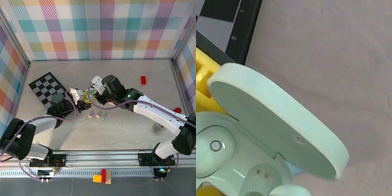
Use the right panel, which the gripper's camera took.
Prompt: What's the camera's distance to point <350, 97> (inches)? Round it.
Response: 15

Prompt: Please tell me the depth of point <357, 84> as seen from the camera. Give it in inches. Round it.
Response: 15

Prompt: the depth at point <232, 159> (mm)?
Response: 119

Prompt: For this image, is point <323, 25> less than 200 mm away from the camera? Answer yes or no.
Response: No

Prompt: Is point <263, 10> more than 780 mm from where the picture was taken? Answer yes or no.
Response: No

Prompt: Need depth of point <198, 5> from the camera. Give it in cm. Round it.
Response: 36

